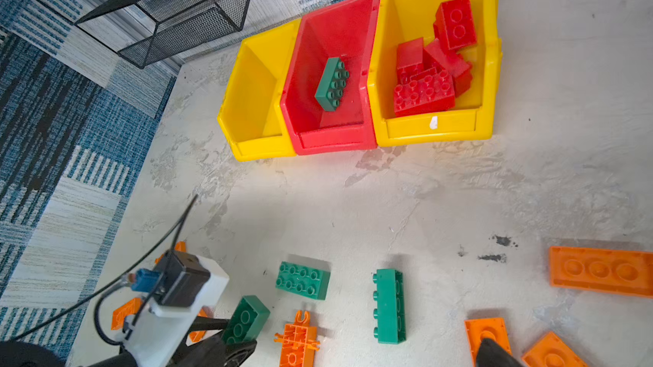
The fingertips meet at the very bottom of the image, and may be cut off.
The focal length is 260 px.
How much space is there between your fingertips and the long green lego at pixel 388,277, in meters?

0.162 meters away.

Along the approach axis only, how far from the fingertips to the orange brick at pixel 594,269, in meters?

It's 0.100 meters.

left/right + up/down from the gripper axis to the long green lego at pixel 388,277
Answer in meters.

Shift 0.040 meters to the right and 0.079 meters down.

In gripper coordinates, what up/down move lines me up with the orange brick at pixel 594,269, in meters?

The TCP, moving up or down in the gripper's frame to center on the orange brick at pixel 594,269, needs to go 0.043 meters down.

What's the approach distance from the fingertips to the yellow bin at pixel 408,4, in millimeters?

Looks like 327 millimeters.

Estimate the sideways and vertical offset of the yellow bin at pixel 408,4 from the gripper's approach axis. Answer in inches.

To line the gripper up with the yellow bin at pixel 408,4 in its own frame, it should move 3.0 inches to the right and 6.2 inches up.

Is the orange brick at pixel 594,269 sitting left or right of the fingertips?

Right for the orange brick at pixel 594,269.

